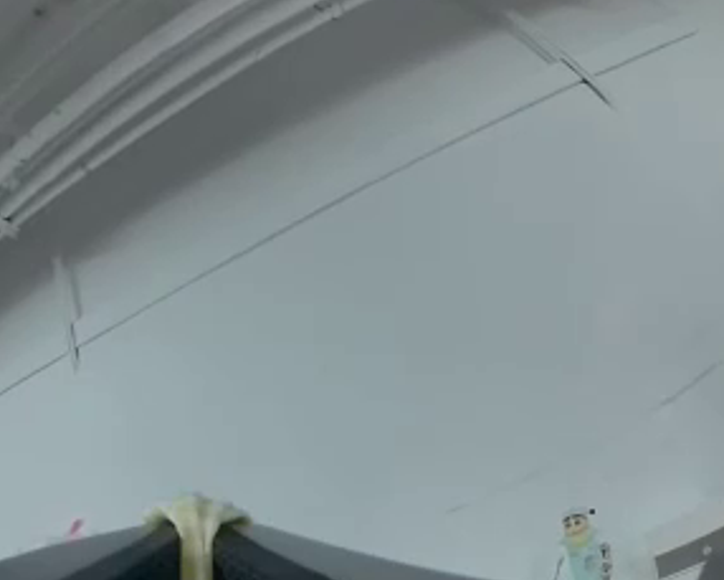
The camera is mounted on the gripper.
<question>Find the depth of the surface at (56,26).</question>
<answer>~145 cm</answer>
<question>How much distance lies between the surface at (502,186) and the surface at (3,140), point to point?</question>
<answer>~249 cm</answer>
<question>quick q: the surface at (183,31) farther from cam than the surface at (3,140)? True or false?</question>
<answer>false</answer>
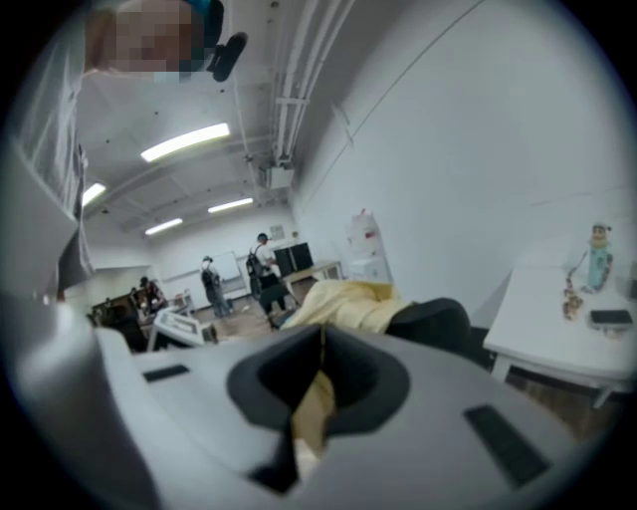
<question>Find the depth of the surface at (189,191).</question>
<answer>~299 cm</answer>
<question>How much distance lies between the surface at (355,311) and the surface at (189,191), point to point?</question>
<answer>~478 cm</answer>
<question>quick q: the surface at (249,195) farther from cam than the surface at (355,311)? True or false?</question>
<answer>true</answer>
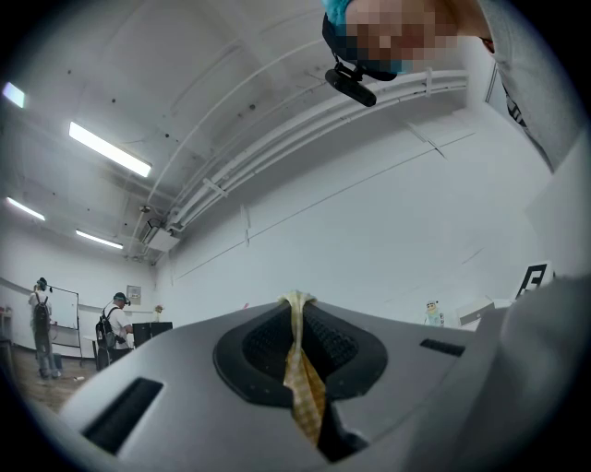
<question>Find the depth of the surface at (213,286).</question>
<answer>~181 cm</answer>
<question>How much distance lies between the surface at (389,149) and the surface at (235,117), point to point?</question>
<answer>~212 cm</answer>
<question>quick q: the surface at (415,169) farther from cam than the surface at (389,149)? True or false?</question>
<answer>false</answer>
